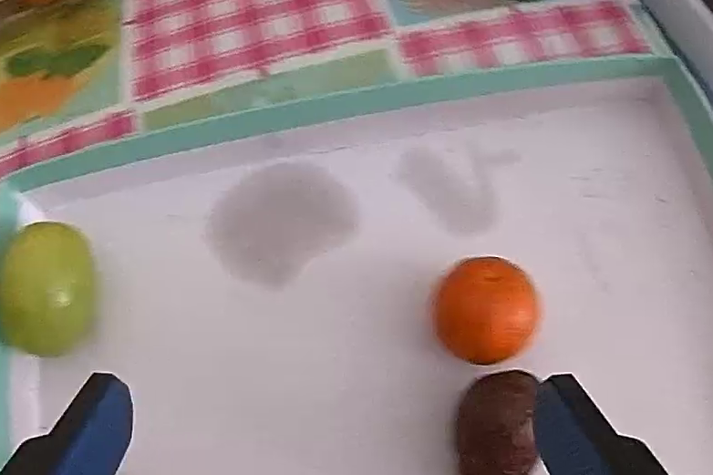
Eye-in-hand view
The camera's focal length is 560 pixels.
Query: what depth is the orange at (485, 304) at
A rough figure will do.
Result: It's roughly 17 cm from the lens.
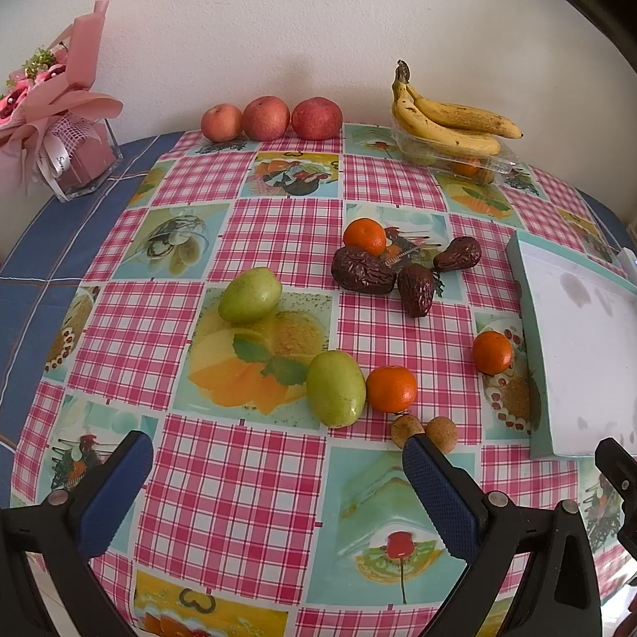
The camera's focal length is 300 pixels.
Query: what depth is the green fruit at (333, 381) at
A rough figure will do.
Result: It's roughly 18 cm from the lens.
